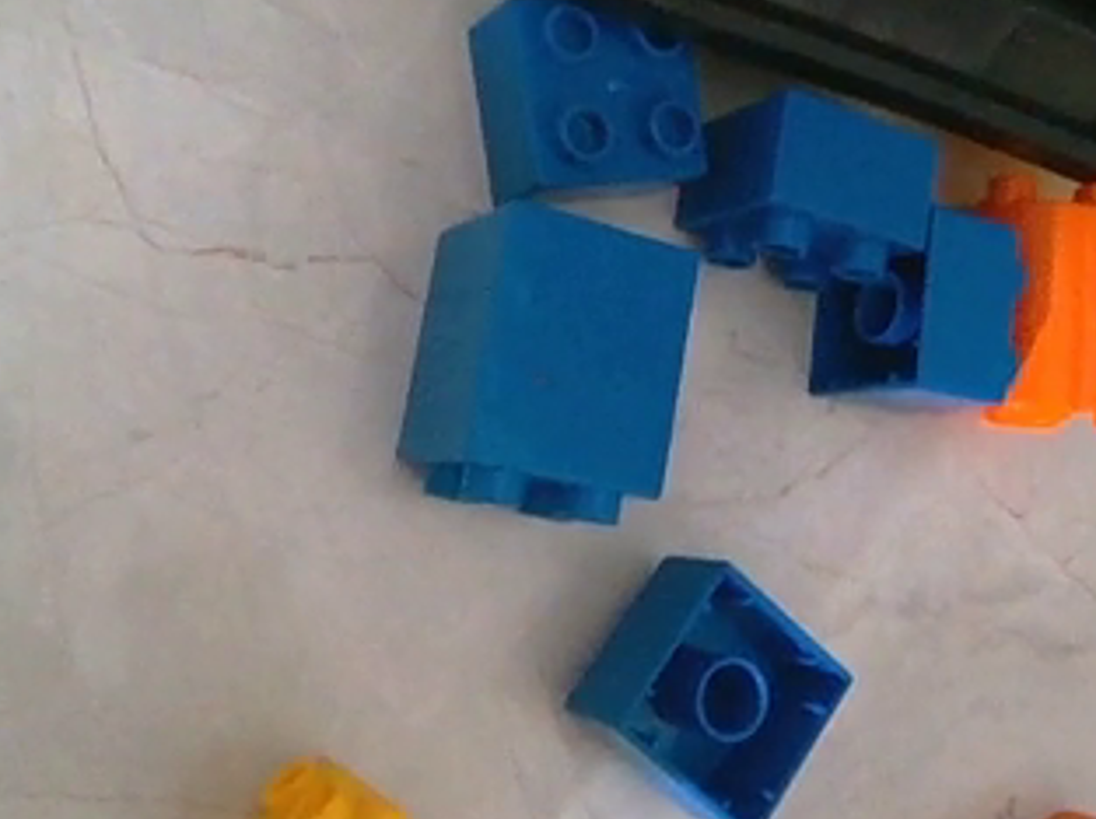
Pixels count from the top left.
<question>If this photo were rotated a quarter turn anticlockwise, which part would the larger blue block at (817, 187) end up in, bottom or top?</question>
<answer>Top</answer>
<question>Sorting by position in the frame with the highest in the image listed first, which of the larger blue block at (817, 187) or the small blue plastic brick at (709, 677) comes first?</question>
<answer>The larger blue block</answer>
